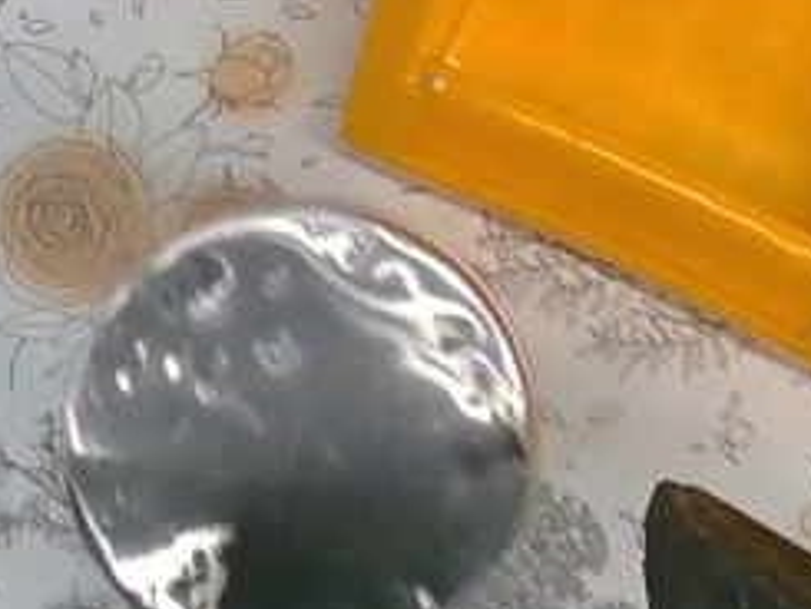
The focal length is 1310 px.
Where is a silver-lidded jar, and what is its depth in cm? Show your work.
Location: (296, 412)
Opposite edges: (87, 360), (515, 518)
Size in the image = √((515 − 87)² + (518 − 360)²) = 456 px
Actual size ≈ 5.4 cm
Distance from the camera = focal length × actual size / size in the image = 1310 × 5.4 / 456 = 15.5 cm
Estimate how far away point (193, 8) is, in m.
0.30
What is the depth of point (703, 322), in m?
0.29
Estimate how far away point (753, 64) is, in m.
0.28
